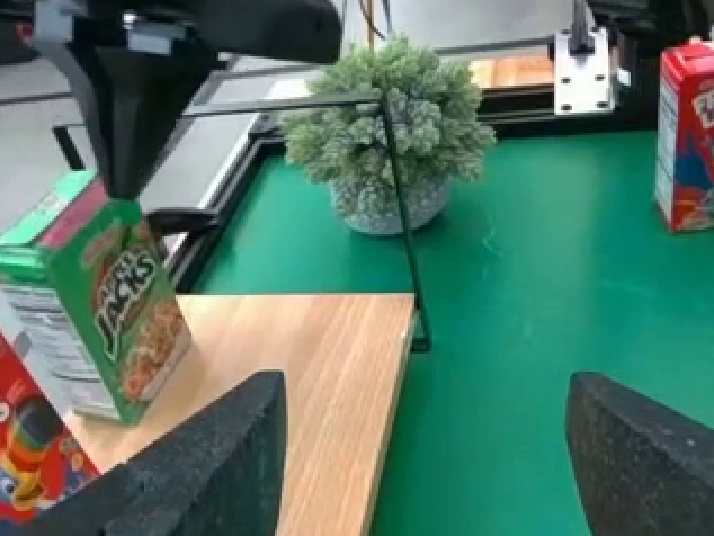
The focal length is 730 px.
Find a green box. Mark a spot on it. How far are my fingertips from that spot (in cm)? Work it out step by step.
Where the fingertips would meet: pixel (430, 402), depth ≈ 11.0 cm
Green box: pixel (77, 269), depth ≈ 35.7 cm
Ahead = object depth − fingertip depth = 35.7 − 11.0 = 24.7 cm
Right of the fingertips ≈ -15.0 cm
Down from the fingertips ≈ -2.2 cm
Distance = √(ahead² + right² + down²) = √(24.7² + (-15.0)² + (-2.2)²) = 29.0 cm
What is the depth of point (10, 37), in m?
3.671
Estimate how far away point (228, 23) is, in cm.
27.9
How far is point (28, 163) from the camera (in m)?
2.826
